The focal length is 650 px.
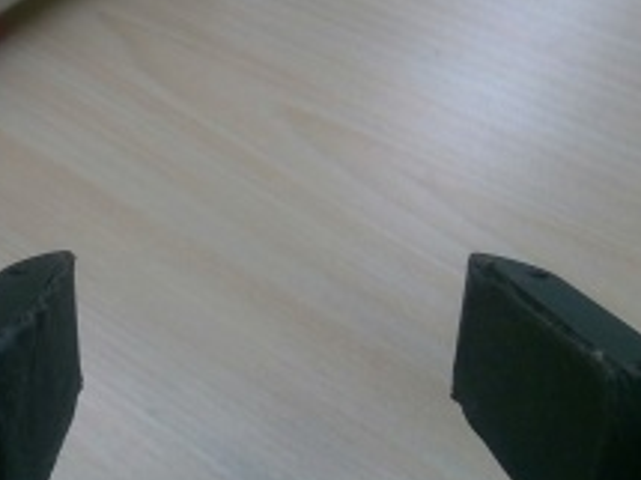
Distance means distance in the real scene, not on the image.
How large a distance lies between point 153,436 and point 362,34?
0.581 feet

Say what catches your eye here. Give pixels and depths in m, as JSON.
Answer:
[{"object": "light wooden table", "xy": [409, 129], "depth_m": 0.229}]

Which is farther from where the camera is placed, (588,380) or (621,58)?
(621,58)

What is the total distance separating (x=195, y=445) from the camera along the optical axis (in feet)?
0.48

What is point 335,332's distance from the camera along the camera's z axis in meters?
0.17

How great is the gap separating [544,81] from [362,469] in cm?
17.0

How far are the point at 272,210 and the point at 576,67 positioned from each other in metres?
0.14

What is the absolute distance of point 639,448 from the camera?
0.242ft

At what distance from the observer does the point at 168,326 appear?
16.5 centimetres

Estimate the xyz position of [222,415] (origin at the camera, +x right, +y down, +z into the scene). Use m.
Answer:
(-0.024, 0.042, 0.154)

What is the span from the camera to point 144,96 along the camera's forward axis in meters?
0.22

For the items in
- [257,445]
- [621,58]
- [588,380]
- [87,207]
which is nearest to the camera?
[588,380]

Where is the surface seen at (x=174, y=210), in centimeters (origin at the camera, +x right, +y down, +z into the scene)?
(-4.4, -0.9, 18.9)

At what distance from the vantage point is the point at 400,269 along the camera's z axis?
19.2cm

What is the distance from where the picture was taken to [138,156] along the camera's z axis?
0.653 feet

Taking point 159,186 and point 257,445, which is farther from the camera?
point 159,186

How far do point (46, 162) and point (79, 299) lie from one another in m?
0.05

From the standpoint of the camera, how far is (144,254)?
0.18 metres
